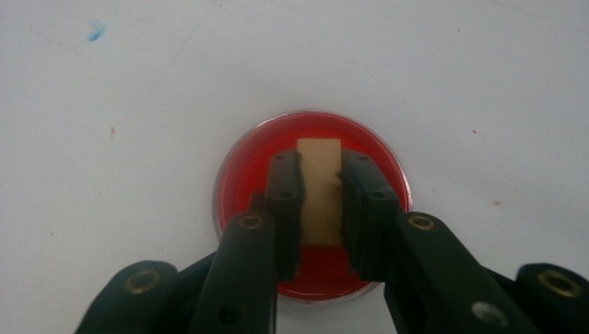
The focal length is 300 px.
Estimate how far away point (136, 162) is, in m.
0.14
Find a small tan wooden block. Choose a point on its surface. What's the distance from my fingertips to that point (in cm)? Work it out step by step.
Where the fingertips would meet: at (317, 184), depth ≈ 11.2 cm
Small tan wooden block: at (320, 150), depth ≈ 9.8 cm
Forward = object depth − fingertip depth = 9.8 − 11.2 = -1.4 cm
Right of the fingertips ≈ 0.0 cm
Down from the fingertips ≈ -1.2 cm
Distance = √(forward² + right² + down²) = √((-1.4)² + 0.0² + (-1.2)²) = 1.8 cm
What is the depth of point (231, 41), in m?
0.16
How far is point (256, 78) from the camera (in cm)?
15.4
